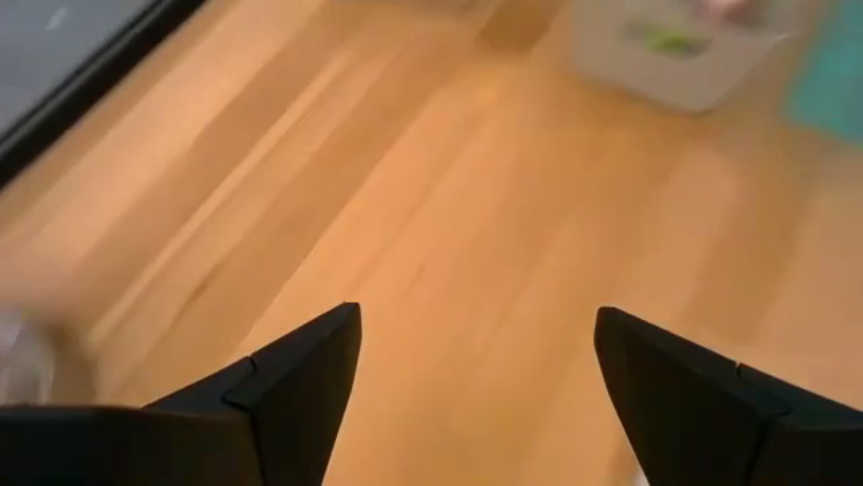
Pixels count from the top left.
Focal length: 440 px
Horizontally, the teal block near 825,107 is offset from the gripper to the right.
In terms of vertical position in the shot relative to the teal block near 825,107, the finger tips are further down.
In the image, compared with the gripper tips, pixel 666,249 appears higher.
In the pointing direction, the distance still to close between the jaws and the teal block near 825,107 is 9.1 in.
